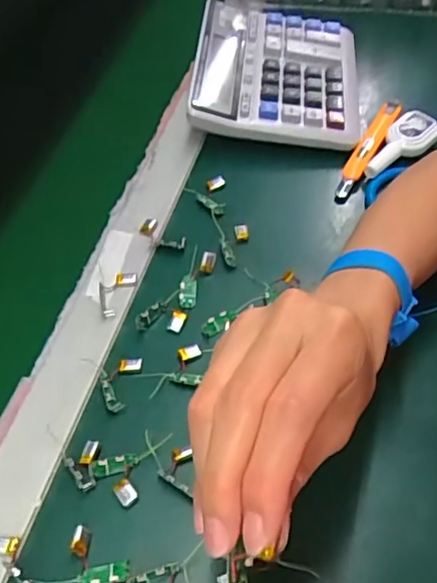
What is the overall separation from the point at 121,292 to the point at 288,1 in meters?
0.43

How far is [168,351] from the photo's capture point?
41.7 centimetres

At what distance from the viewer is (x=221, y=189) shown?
506mm

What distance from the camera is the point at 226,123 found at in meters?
0.52

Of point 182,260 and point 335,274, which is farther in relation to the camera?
point 182,260

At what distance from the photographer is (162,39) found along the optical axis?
115.8 cm

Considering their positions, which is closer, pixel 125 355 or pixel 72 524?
pixel 72 524

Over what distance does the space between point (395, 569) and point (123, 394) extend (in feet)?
0.66

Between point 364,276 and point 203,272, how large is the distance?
164mm

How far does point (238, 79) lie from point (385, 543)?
0.42 metres

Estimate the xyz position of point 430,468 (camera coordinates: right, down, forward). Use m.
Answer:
(0.133, 0.112, 0.354)

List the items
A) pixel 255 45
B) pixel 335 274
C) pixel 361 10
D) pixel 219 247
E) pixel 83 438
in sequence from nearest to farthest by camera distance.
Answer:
pixel 335 274 < pixel 83 438 < pixel 219 247 < pixel 255 45 < pixel 361 10

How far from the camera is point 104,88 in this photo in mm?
1238

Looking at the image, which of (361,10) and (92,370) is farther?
(361,10)

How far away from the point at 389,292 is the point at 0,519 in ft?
0.85

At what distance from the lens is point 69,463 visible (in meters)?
0.36

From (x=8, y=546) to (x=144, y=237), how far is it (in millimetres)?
235

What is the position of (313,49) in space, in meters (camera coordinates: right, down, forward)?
(0.092, -0.234, 0.569)

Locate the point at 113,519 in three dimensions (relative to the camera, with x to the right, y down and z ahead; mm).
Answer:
(-61, 134, 350)

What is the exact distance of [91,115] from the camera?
128.3cm

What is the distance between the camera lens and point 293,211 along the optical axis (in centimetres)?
50.3

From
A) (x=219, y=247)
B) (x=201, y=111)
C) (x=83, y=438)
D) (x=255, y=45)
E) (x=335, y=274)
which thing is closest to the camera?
(x=335, y=274)

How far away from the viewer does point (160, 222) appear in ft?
1.61
